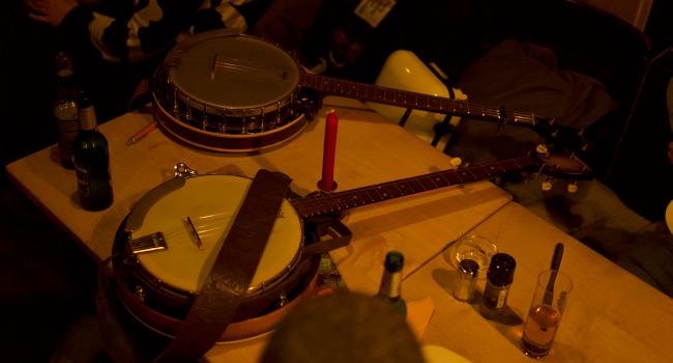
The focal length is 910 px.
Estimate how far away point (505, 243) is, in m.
1.568
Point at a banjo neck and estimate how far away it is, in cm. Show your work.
Pixel: (406, 187)
Edge pixels: (296, 210), (536, 162)
Apparent size = √((536 - 296)² + (210 - 162)²) = 245 px
Real size ≈ 42.2 cm
Distance from the camera = focal length × real size / apparent size = 910 × 42.2 / 245 = 156.7 cm
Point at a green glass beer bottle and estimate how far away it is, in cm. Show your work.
Pixel: (91, 160)
Edge pixels: (83, 92), (97, 210)
Apparent size = √((97 - 83)² + (210 - 92)²) = 119 px
Real size ≈ 19.5 cm
Distance from the camera = focal length × real size / apparent size = 910 × 19.5 / 119 = 149.1 cm
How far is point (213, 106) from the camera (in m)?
1.627
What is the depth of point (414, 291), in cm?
146.6
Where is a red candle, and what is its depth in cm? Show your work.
Pixel: (329, 152)
Edge pixels: (326, 191), (332, 110)
Apparent size = √((332 - 326)² + (191 - 110)²) = 81 px
Real size ≈ 13.7 cm
Distance from the camera = focal length × real size / apparent size = 910 × 13.7 / 81 = 153.9 cm
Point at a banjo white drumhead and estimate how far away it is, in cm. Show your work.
Pixel: (212, 231)
Edge pixels: (132, 235), (299, 227)
Apparent size = √((299 - 132)² + (235 - 227)²) = 167 px
Real size ≈ 26.0 cm
Distance from the camera = focal length × real size / apparent size = 910 × 26.0 / 167 = 141.7 cm
